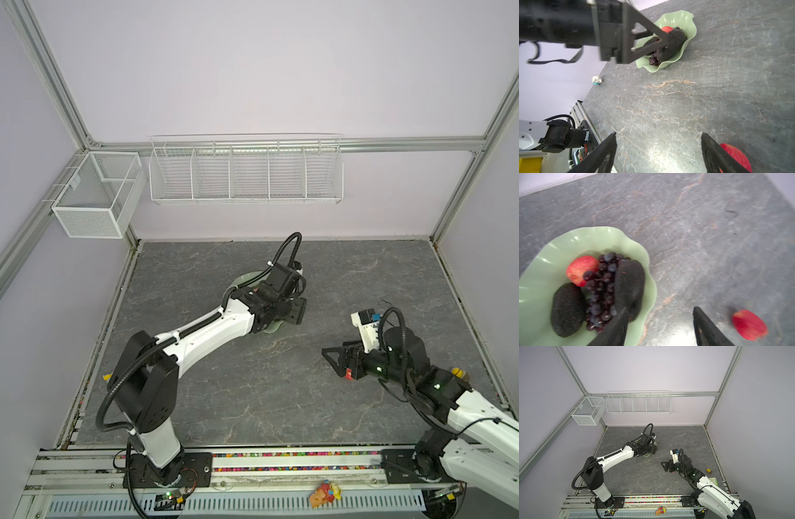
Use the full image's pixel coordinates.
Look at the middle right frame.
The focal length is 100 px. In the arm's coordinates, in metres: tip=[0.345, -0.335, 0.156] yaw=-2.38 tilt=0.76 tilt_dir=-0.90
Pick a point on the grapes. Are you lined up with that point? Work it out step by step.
Grapes: pixel (604, 280)
Where the gripper would land if it went straight down: (653, 303)
Error right in the picture ≈ -0.086 m
Error up in the picture ≈ 0.036 m
Picture right, in the arm's axes = (cos(yaw), sin(yaw)) = (cos(-2.38), sin(-2.38)) = (-0.724, -0.690)
Picture up, in the arm's axes = (-sin(yaw), cos(yaw)) = (0.690, -0.724)
Move = error right × picture right + error up × picture up = -0.086 × (-0.724, -0.690) + 0.036 × (0.690, -0.724) = (0.087, 0.033) m
New position = tip + move = (0.345, -0.335) + (0.087, 0.033) = (0.432, -0.302) m
Distance to move = √(0.087² + 0.033²) = 0.093 m
Lined up (within 0.02 m)? 0.093 ≥ 0.02, so no
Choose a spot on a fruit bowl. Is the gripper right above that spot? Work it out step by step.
Fruit bowl: pixel (556, 251)
Where the gripper would land if it went straight down: (653, 303)
Error right in the picture ≈ -0.185 m
Error up in the picture ≈ 0.089 m
Picture right, in the arm's axes = (cos(yaw), sin(yaw)) = (cos(-2.38), sin(-2.38)) = (-0.724, -0.690)
Picture up, in the arm's axes = (-sin(yaw), cos(yaw)) = (0.690, -0.724)
Move = error right × picture right + error up × picture up = -0.185 × (-0.724, -0.690) + 0.089 × (0.690, -0.724) = (0.195, 0.063) m
New position = tip + move = (0.345, -0.335) + (0.195, 0.063) = (0.540, -0.272) m
Distance to move = √(0.195² + 0.063²) = 0.205 m
Lined up (within 0.02 m)? 0.205 ≥ 0.02, so no
